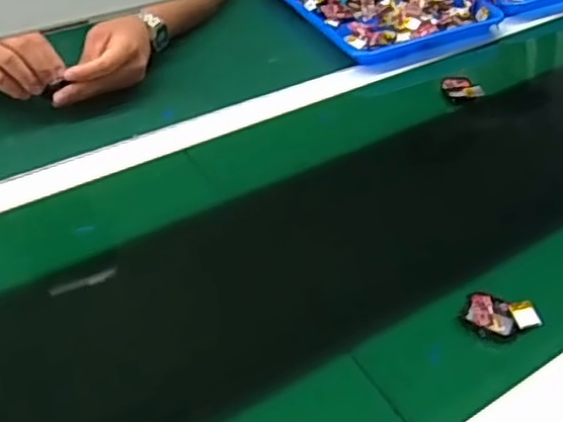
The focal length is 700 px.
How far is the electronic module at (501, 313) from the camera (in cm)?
56.4
